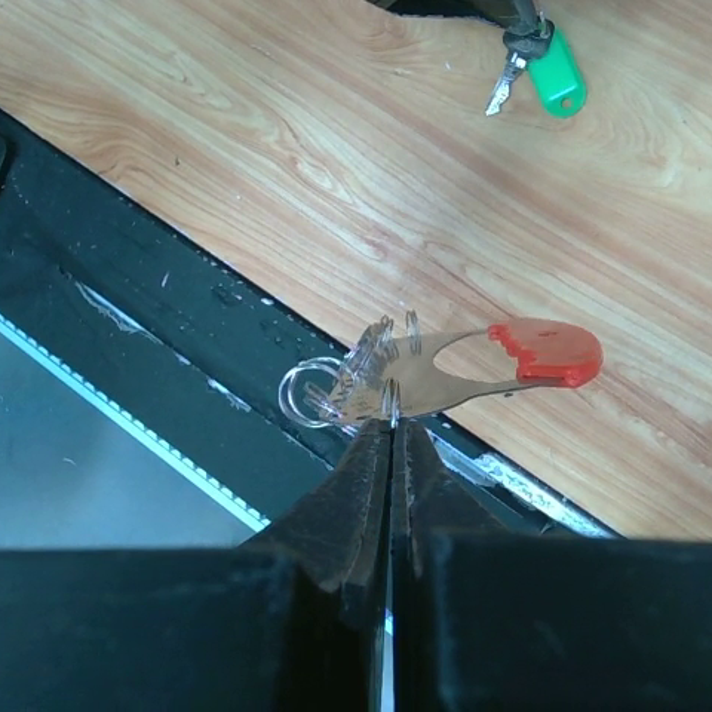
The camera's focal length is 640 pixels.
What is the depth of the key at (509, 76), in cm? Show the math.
Real size: about 3.2 cm
Endpoints: (492, 114), (520, 55)
Size in the image = sqrt((520 - 492)^2 + (114 - 55)^2) = 65 px
Depth = focal length * real size / size in the image = 640 * 3.2 / 65 = 31.5 cm
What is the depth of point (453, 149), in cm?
34.2
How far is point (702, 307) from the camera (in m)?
0.32
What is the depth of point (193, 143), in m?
0.38
